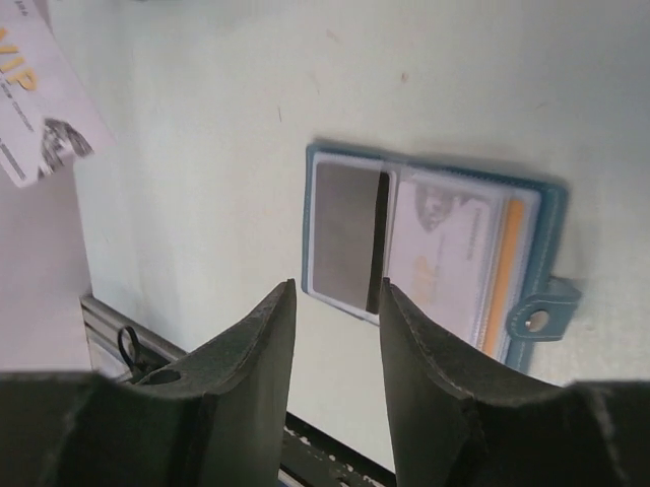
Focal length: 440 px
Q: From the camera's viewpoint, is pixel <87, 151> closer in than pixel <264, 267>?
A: yes
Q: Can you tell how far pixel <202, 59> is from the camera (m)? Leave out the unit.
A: 0.359
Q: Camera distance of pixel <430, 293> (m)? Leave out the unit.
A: 0.226
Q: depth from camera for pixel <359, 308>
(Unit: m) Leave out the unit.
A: 0.267
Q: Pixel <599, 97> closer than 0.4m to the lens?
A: yes
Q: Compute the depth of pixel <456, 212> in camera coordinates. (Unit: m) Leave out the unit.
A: 0.205
